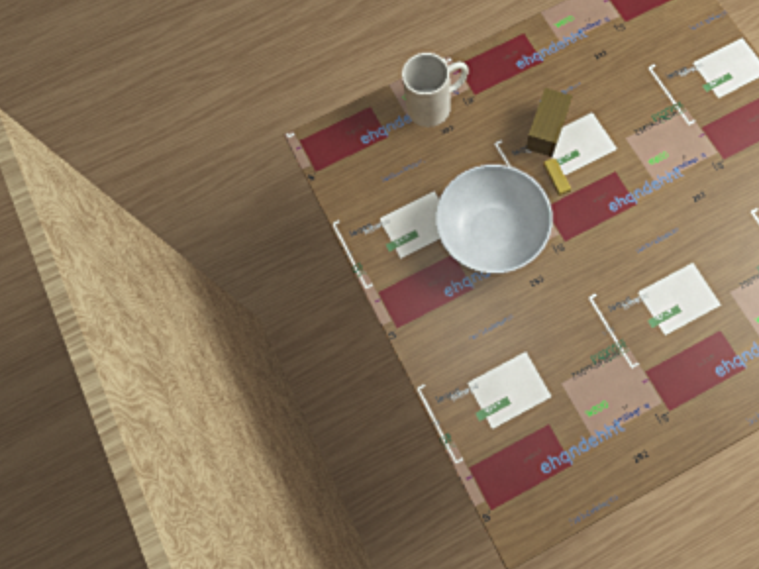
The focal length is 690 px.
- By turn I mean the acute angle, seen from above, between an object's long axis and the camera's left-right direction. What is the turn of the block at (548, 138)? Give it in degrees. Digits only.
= 69
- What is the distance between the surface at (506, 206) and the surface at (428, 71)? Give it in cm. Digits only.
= 25.2
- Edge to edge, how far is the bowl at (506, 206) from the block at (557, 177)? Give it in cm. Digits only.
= 4.5
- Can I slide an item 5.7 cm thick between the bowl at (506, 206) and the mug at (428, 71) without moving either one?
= Yes.
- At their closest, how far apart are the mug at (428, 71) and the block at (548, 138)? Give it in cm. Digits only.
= 12.4
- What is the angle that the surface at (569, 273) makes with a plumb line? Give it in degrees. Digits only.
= 90
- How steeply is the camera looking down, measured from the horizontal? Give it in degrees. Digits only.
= 73
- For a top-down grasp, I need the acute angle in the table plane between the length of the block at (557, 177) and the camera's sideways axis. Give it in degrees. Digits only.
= 69
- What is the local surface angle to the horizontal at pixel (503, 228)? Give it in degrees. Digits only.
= 0
